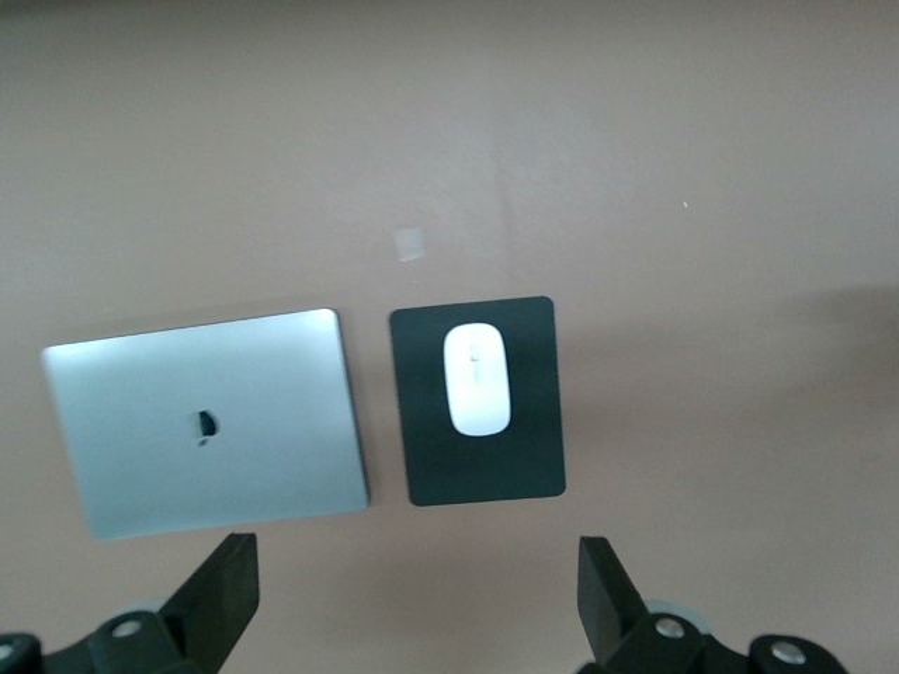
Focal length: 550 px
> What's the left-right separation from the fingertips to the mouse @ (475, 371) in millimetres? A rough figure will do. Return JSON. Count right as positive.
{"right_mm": 31}
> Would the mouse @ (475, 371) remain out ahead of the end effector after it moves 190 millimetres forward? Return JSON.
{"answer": true}
